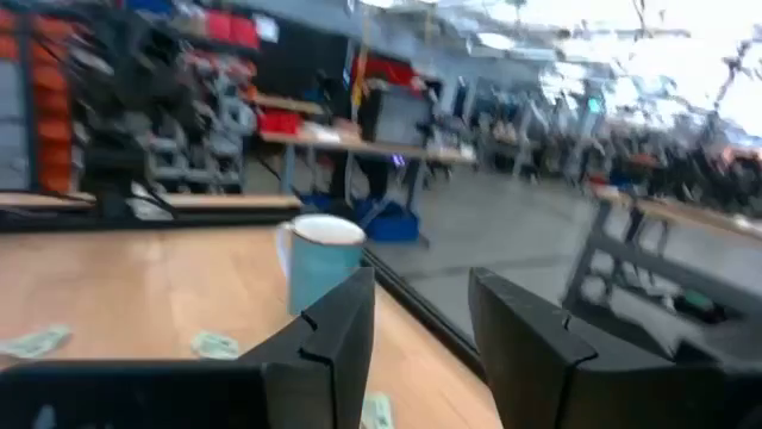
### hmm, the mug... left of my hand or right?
left

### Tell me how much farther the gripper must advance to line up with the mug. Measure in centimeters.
32.2

